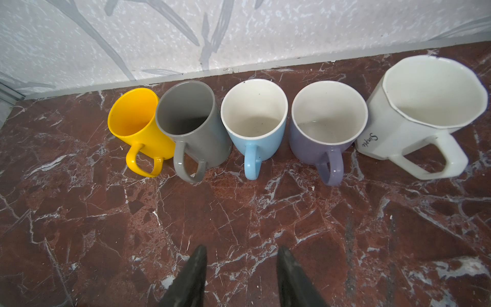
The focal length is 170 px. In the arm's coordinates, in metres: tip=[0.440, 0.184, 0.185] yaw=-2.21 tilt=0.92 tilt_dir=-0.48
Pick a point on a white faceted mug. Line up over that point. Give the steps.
White faceted mug: at (425, 111)
Going straight down, the gripper lands at: (261, 245)
Error right in the picture ≈ 0.216 m
Error up in the picture ≈ 0.140 m
Picture right, in the arm's axes = (cos(yaw), sin(yaw)) = (cos(-2.21), sin(-2.21)) = (-0.597, -0.803)
Picture up, in the arm's axes = (-sin(yaw), cos(yaw)) = (0.803, -0.597)
Move = error right · picture right + error up · picture up = 0.216 · (-0.597, -0.803) + 0.140 · (0.803, -0.597) = (-0.017, -0.257) m
Target = tip + move = (0.440, 0.184) + (-0.017, -0.257) = (0.423, -0.073) m
Length of the move = √((-0.017)² + (-0.257)²) = 0.258 m
Already lined up (within 0.02 m)? 0.258 ≥ 0.02, so no
